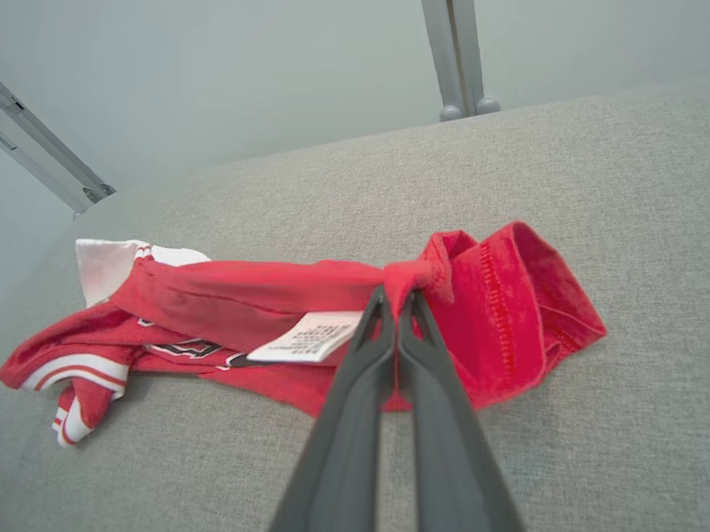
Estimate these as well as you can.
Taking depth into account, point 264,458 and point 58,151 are 112.0 cm apart.
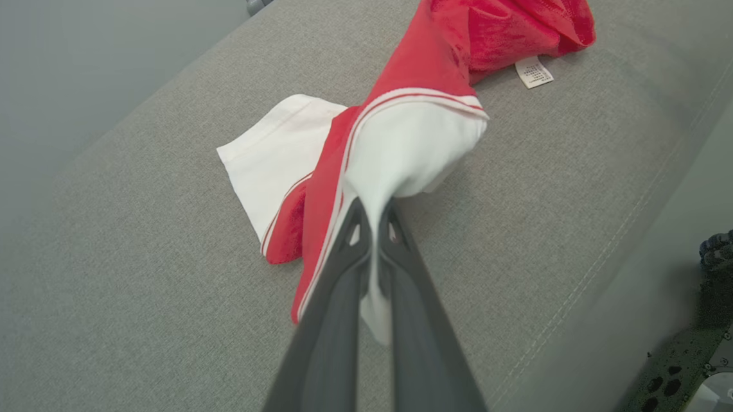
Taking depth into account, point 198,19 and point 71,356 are 61.6 cm apart.
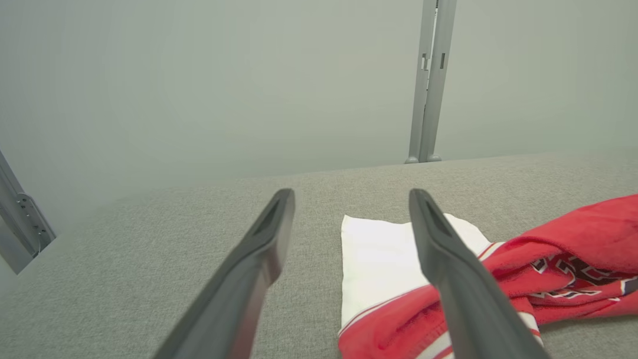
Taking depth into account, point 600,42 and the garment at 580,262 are 78.3 cm apart.
